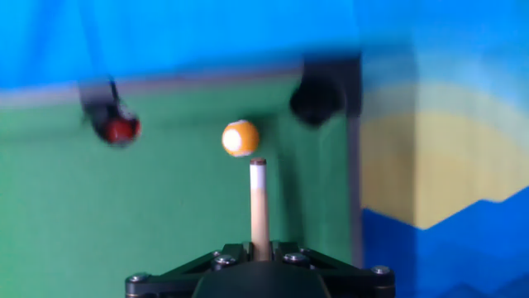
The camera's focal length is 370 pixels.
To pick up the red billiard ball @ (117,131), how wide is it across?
Roughly 0.9 inches

